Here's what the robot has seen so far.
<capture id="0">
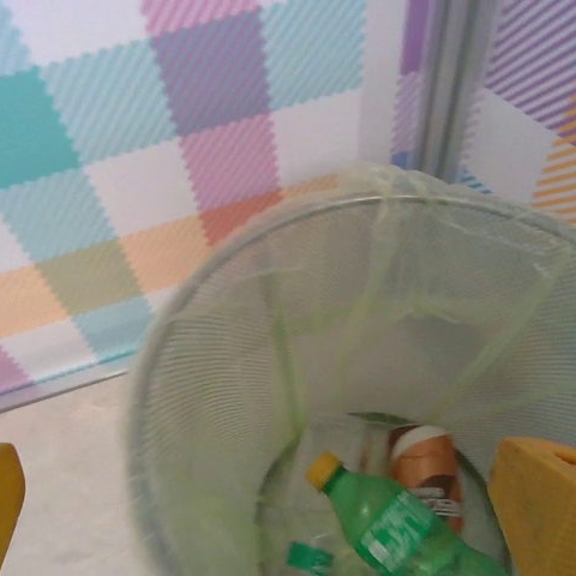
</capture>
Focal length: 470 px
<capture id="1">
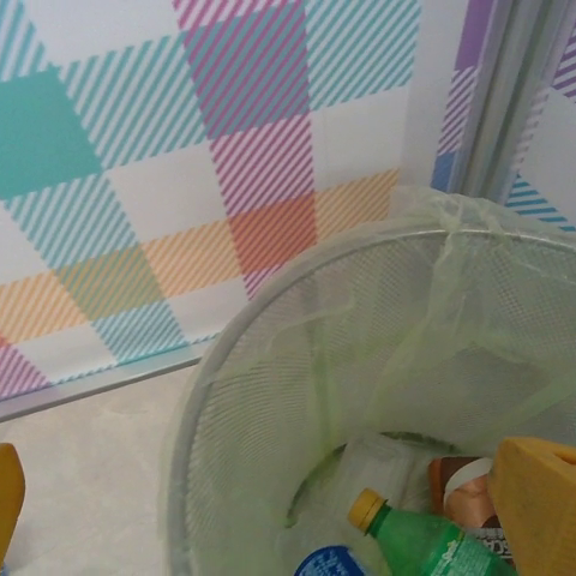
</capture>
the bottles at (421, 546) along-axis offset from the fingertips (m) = 0.147
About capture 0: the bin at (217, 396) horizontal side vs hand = left
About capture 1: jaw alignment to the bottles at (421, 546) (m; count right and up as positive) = 0.120, -0.233
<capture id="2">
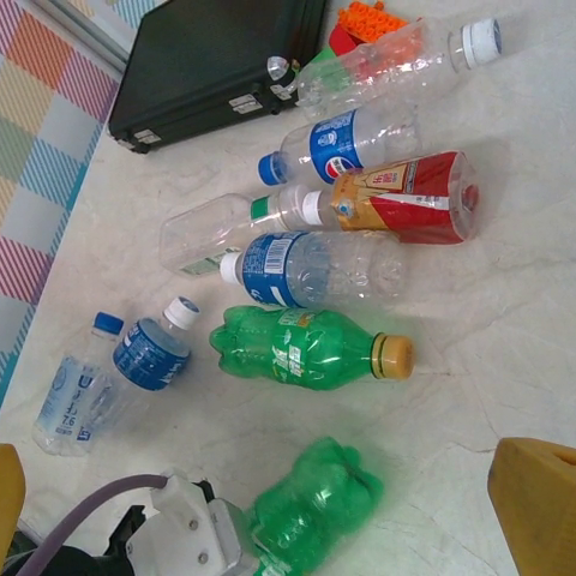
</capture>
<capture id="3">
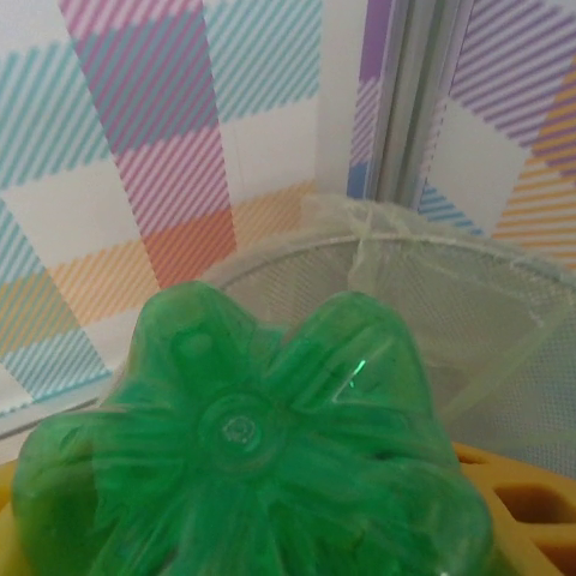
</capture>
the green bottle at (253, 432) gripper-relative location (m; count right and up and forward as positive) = -0.001, 0.025, -0.017
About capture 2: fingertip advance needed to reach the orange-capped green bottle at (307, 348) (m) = 0.215
